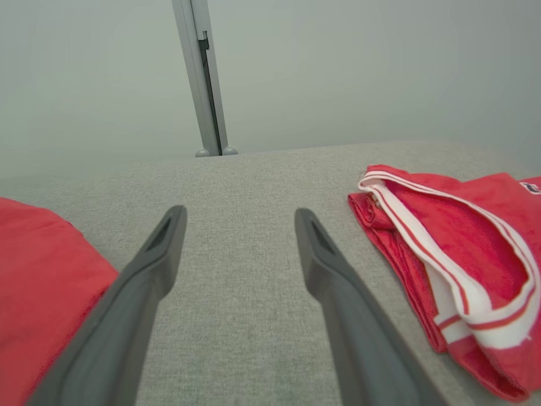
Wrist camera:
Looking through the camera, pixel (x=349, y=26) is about 54.7cm away.
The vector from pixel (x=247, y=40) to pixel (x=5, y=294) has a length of 57.1cm.
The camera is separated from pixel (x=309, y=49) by 56.7cm.
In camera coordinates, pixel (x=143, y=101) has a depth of 61.3cm.
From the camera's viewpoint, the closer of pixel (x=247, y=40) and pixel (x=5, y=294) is pixel (x=5, y=294).
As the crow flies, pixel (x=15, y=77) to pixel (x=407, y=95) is 89.4cm.
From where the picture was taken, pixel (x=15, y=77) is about 56.5cm away.
